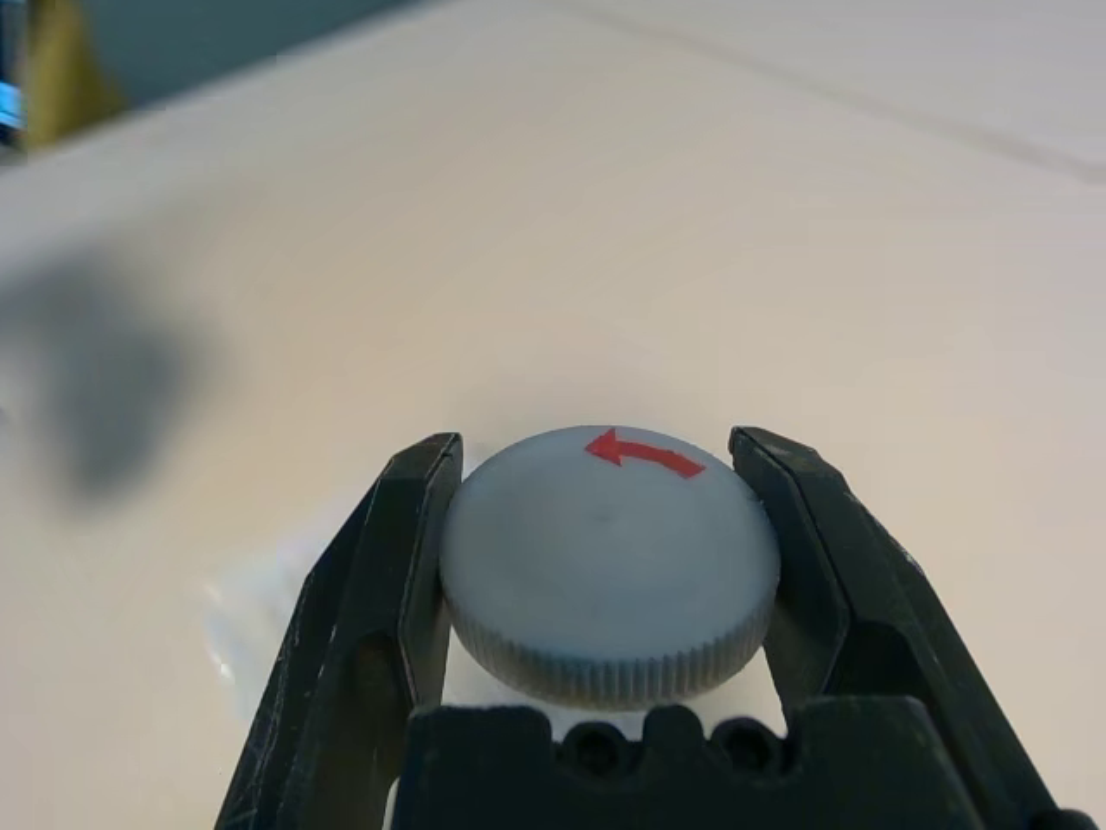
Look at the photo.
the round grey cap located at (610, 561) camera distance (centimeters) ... 9.5
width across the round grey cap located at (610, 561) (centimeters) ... 4.8
